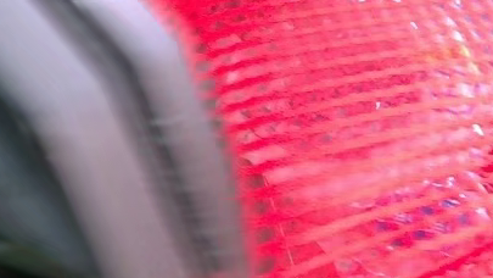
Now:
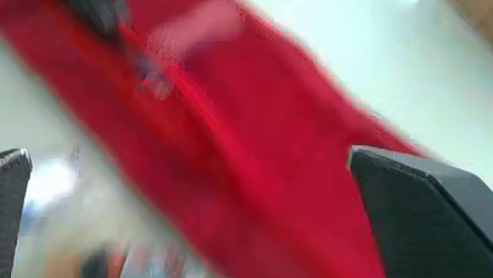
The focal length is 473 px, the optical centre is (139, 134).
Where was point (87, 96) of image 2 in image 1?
out of view
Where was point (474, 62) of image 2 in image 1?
out of view
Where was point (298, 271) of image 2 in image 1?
out of view
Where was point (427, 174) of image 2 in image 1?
on the gripper
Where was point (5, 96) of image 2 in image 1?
out of view
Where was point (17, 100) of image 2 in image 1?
out of view
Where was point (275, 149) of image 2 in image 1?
out of view
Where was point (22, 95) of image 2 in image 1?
out of view
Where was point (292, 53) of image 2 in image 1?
out of view
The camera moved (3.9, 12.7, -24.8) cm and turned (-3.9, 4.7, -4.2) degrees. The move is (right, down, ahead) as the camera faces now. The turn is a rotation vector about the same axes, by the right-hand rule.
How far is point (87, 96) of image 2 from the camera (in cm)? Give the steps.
Match in image 1: out of view, so can't triangulate
Depth by eye ~ 28.7 cm
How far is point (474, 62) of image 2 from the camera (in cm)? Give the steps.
Match in image 1: out of view, so can't triangulate
Depth by eye ~ 41.8 cm
